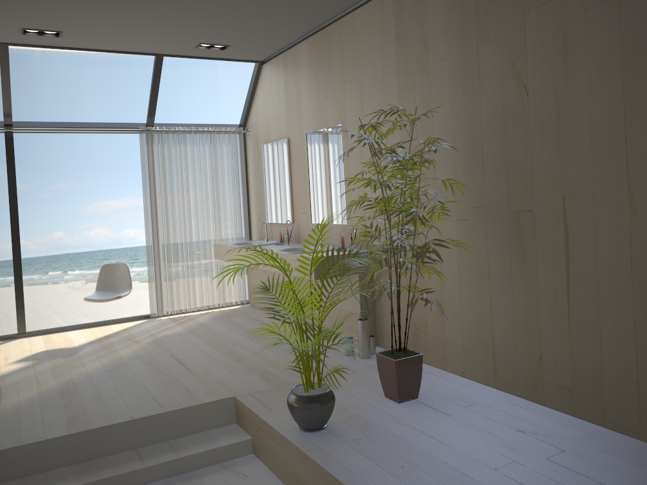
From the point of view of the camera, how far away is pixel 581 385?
9.83 ft

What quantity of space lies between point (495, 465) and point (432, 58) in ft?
8.18

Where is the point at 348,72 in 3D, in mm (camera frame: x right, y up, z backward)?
(208, 1409, -4650)

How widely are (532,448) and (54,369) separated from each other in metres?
3.58

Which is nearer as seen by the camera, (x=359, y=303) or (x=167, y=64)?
(x=359, y=303)

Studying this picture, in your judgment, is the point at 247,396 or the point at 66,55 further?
the point at 66,55

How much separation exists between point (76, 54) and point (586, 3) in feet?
49.9

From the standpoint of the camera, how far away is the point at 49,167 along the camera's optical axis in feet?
49.2

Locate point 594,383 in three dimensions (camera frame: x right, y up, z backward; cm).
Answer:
(137, -71, -293)

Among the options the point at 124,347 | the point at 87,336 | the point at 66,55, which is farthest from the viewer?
the point at 66,55

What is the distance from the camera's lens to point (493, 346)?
3.51 m

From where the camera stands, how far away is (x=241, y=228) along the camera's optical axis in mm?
6671

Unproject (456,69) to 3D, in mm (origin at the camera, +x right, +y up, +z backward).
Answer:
(845, 1097, -3551)

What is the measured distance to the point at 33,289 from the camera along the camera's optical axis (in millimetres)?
14969

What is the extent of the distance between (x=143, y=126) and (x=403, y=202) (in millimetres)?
3927

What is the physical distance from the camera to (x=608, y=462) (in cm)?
255

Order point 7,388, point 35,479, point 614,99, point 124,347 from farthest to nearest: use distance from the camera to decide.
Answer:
point 124,347
point 7,388
point 35,479
point 614,99

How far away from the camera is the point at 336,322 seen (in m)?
4.92

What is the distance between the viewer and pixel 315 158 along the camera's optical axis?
5297 millimetres

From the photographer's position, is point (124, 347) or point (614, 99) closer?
point (614, 99)

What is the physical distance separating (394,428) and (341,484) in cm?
61

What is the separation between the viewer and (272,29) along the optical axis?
16.4 ft

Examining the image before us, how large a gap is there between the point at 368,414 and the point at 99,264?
1395 cm
